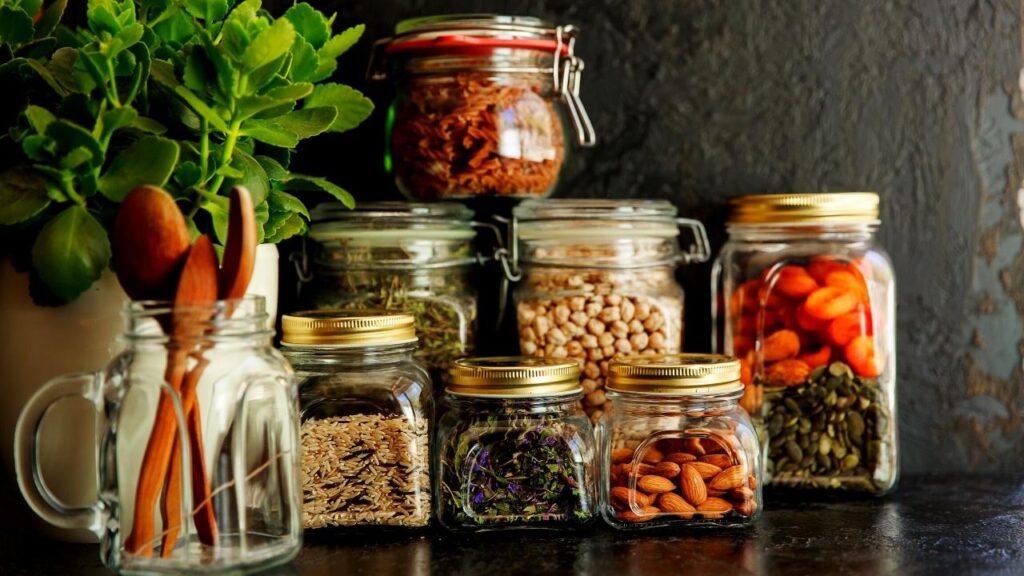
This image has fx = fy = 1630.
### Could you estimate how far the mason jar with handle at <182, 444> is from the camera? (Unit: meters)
0.776

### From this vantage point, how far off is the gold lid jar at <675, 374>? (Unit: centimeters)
86.1

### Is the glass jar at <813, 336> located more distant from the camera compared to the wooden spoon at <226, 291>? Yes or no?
Yes

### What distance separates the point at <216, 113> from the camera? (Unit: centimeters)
81.5

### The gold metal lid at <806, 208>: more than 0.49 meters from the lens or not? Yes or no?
Yes

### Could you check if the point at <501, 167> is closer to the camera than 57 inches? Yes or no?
Yes

